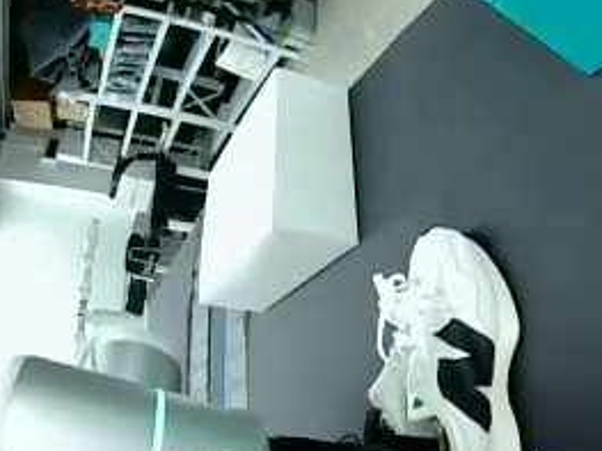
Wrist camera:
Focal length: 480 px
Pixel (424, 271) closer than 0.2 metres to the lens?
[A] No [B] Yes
A
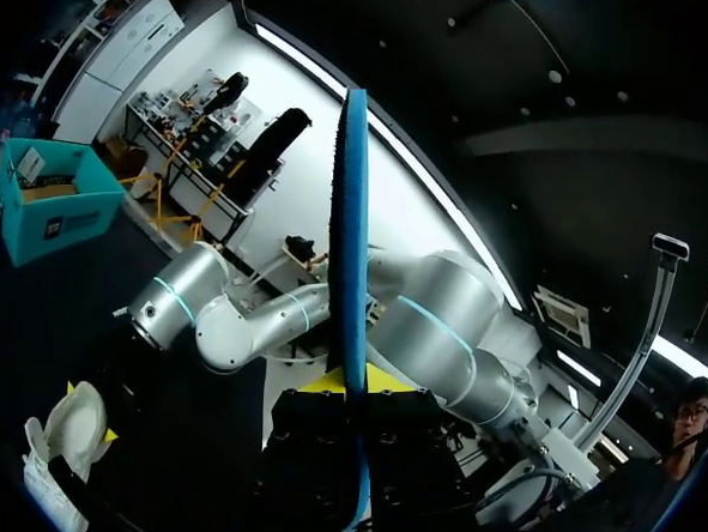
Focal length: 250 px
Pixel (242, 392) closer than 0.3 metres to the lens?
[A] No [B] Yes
A
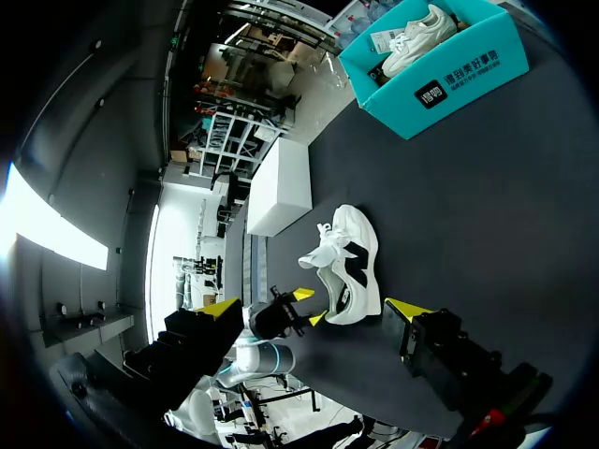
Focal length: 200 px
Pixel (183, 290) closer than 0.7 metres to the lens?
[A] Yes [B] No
B
